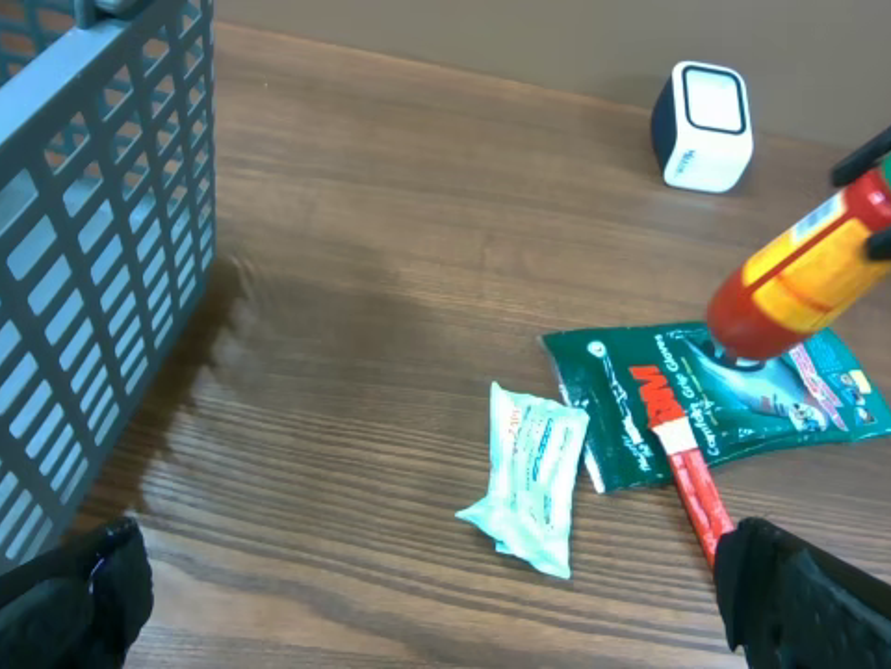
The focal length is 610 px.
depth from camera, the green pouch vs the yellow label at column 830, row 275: farther
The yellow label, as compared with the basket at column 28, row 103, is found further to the right in the image.
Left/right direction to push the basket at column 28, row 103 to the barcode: right.
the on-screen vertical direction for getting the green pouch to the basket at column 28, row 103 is up
